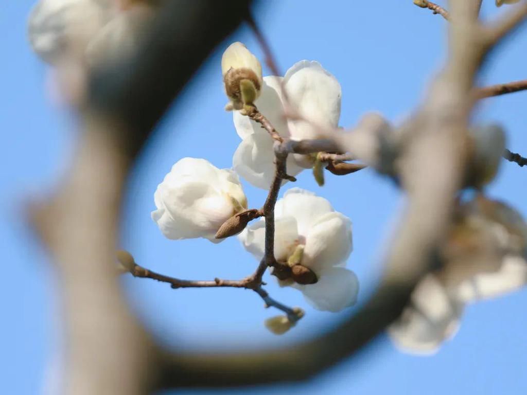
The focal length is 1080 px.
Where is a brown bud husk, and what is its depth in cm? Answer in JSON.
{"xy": [236, 223], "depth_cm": 59.8}
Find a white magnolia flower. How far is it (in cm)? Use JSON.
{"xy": [270, 104], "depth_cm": 58.0}
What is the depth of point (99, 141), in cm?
34.2
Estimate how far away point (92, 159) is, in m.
0.34
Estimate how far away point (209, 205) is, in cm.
62.0
